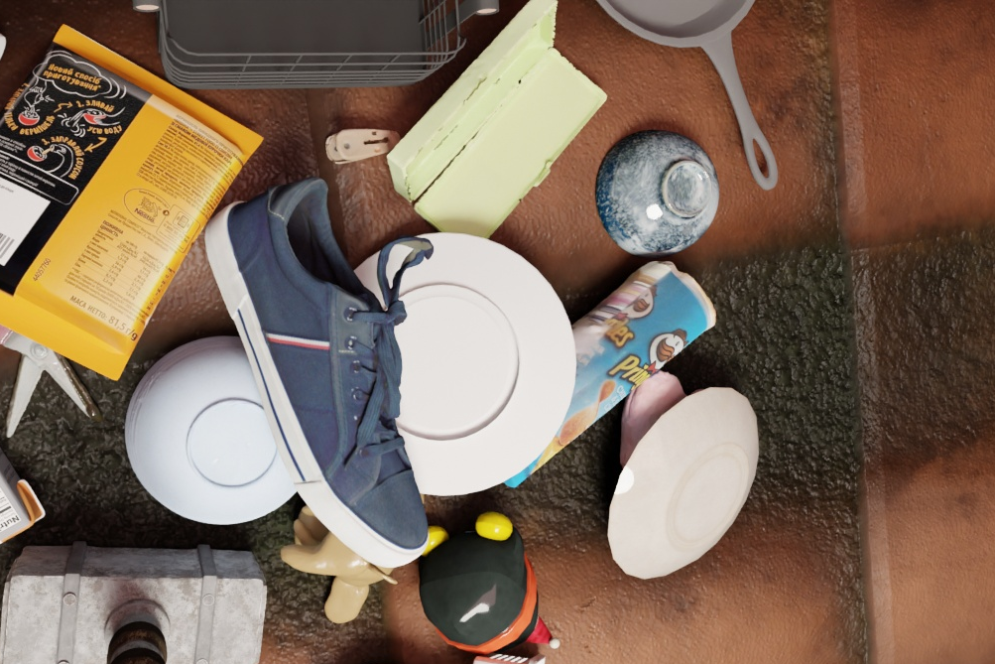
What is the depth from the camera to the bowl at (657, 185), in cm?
79.0
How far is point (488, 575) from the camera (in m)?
0.708
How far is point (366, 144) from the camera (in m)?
0.702
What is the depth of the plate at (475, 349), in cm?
71.7
